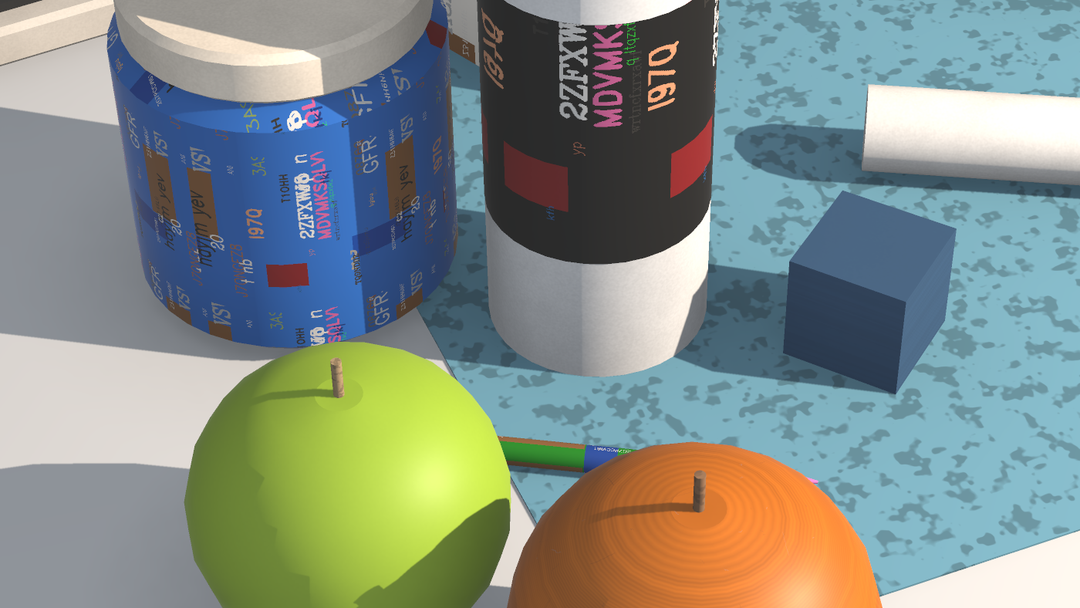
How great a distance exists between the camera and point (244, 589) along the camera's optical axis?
22.30 inches

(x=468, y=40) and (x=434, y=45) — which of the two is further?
(x=468, y=40)

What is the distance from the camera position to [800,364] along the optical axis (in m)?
0.675

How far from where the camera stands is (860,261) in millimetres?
656

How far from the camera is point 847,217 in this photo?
0.669 m

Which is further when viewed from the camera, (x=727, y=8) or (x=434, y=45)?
(x=727, y=8)

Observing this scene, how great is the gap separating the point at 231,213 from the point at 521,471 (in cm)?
9.9

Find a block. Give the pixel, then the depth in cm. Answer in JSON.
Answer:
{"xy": [868, 291], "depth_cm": 64.8}

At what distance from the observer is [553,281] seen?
65.3cm

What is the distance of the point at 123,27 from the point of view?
25.00 inches

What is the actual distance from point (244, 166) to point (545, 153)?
0.076 meters

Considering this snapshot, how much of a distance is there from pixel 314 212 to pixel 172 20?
0.060 m

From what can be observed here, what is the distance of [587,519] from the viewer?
53.8 cm

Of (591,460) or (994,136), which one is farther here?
(994,136)

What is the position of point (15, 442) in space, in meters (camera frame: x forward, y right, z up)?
(0.658, -0.137, -0.036)

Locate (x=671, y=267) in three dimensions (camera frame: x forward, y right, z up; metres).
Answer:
(0.655, 0.034, 0.010)

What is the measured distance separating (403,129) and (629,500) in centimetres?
14.8

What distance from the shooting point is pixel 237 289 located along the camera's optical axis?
26.08 inches
